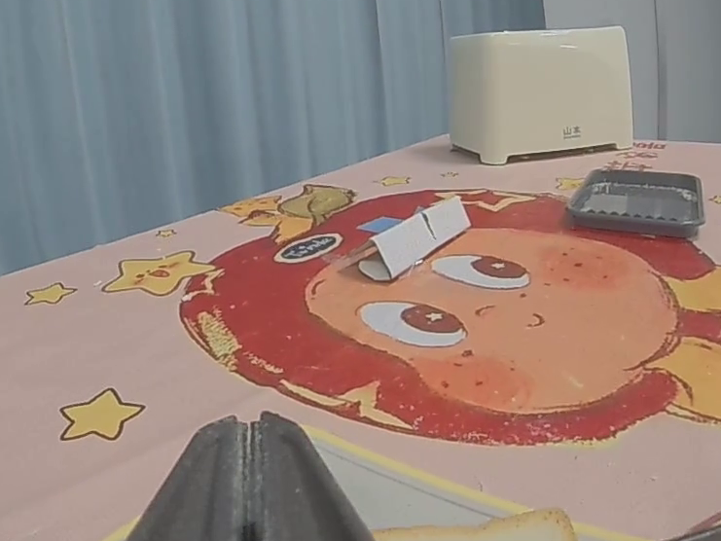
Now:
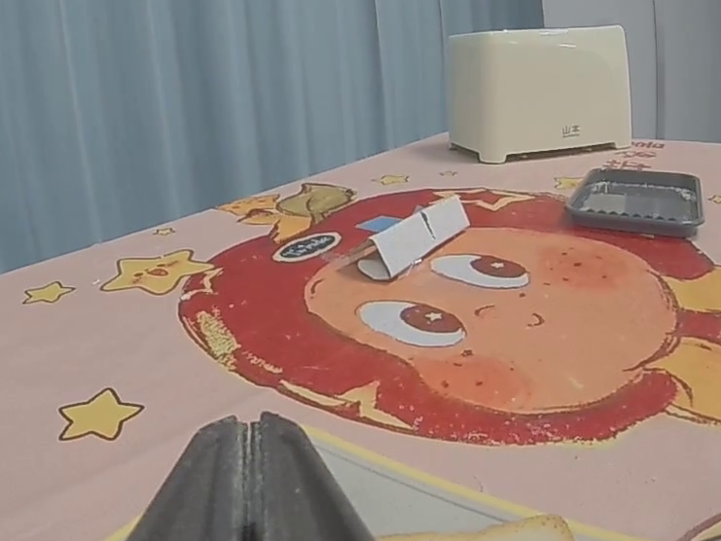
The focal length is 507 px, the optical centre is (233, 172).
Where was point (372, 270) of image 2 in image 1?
[373, 270]
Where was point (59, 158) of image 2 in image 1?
[61, 160]
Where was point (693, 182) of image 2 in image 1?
[694, 182]
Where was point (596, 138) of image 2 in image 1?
[598, 139]
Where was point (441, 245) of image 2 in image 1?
[442, 246]
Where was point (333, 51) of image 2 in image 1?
[334, 52]
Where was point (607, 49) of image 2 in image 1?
[608, 50]
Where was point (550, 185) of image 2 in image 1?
[551, 186]
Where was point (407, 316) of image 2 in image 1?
[407, 317]
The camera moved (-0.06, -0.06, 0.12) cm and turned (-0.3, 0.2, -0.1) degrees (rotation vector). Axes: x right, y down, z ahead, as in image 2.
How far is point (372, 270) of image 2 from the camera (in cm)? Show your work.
Match in image 1: (373, 270)
Lens distortion: small
Corrected for the turn = (373, 270) rotated by (0.3, -0.2, 0.1) degrees = (371, 267)
Disparity in y = 267 - 270 = -3 px, too small to triangulate
Estimated depth ≈ 31.7 cm
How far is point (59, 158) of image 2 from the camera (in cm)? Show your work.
Match in image 1: (61, 160)
Lens distortion: small
Corrected for the turn = (61, 160) rotated by (0.3, -0.2, 0.1) degrees = (59, 157)
Disparity in y = 157 - 158 = -1 px, too small to triangulate
Estimated depth ≈ 89.8 cm
